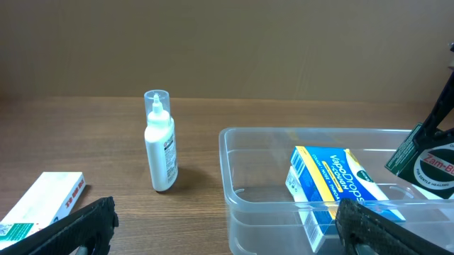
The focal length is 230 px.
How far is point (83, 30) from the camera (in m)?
0.520
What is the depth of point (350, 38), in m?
0.567
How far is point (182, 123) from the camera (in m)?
0.505
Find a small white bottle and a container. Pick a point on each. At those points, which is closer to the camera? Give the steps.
Small white bottle: pixel (159, 131), depth: about 28.6 cm
Container: pixel (265, 226), depth: about 21.4 cm
Comparison: 21.4 < 28.6
Answer: container
